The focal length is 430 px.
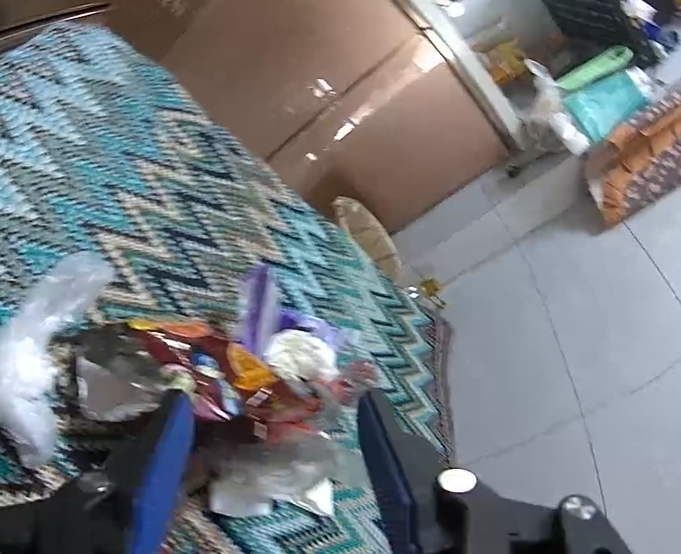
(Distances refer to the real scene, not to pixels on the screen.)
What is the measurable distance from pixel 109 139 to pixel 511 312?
1.016 metres

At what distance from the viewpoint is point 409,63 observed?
3.537 feet

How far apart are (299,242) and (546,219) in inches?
38.47

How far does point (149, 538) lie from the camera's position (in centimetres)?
6.4

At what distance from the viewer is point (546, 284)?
1030 millimetres

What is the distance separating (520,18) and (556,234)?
3.233ft

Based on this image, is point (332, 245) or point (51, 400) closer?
point (51, 400)

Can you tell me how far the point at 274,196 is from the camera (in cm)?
42.8

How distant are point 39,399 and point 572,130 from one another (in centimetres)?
114.6

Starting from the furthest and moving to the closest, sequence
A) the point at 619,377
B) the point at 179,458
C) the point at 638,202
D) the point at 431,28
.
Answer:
the point at 431,28 > the point at 638,202 > the point at 619,377 > the point at 179,458

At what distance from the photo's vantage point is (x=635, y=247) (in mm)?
877

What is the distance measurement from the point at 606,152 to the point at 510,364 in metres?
0.598

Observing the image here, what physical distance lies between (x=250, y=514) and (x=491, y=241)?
3.727ft

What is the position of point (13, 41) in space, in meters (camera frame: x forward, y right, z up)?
(0.304, -0.328, 0.254)

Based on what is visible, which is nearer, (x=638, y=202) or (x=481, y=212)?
(x=638, y=202)

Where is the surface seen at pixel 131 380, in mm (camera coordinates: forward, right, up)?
(171, -91, -46)

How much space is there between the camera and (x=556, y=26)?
1.419 metres

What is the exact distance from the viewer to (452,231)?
1.231m

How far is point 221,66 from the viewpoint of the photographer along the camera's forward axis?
109.4 centimetres

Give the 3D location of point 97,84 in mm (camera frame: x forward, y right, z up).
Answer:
(290, -195, 163)

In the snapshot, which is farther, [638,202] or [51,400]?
[638,202]

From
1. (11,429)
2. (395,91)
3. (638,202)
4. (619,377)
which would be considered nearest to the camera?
(11,429)

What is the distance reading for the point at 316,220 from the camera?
47.3 centimetres
